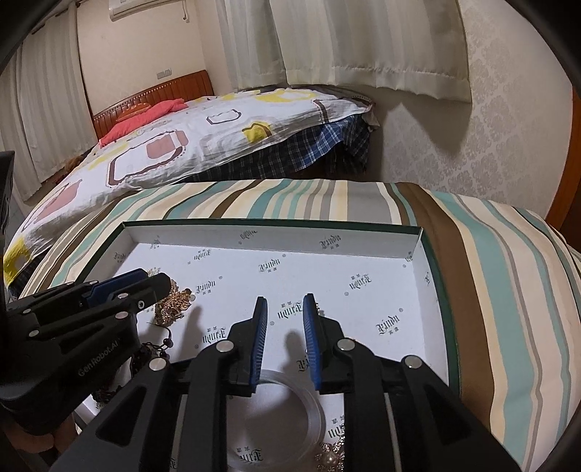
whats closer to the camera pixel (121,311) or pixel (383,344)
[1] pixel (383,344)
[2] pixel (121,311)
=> 2
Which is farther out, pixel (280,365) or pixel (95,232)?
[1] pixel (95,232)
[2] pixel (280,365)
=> 1
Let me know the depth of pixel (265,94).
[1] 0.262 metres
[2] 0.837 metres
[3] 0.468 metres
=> 2
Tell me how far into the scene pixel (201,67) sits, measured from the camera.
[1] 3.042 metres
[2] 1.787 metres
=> 2
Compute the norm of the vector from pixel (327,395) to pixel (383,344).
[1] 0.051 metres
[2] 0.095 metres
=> 1
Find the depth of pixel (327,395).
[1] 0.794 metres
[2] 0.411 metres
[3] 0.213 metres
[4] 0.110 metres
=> 4
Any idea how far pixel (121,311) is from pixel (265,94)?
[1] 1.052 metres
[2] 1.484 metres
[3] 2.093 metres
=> 1
